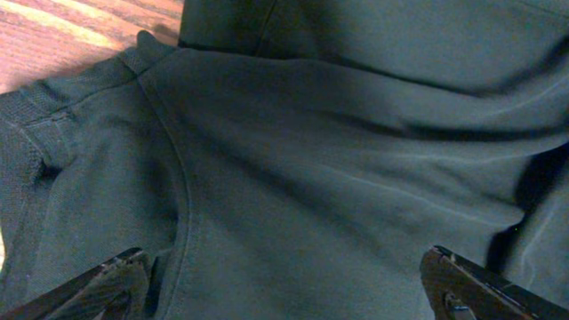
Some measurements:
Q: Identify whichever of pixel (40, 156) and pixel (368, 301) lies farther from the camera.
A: pixel (368, 301)
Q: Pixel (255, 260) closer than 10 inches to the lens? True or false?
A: True
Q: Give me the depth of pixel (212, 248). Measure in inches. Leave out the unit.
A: 7
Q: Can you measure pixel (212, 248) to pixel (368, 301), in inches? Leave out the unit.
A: 5
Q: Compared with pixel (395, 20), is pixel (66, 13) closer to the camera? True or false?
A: True
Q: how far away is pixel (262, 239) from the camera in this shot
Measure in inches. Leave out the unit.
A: 8
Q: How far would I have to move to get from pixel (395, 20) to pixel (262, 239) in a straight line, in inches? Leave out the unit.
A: 7
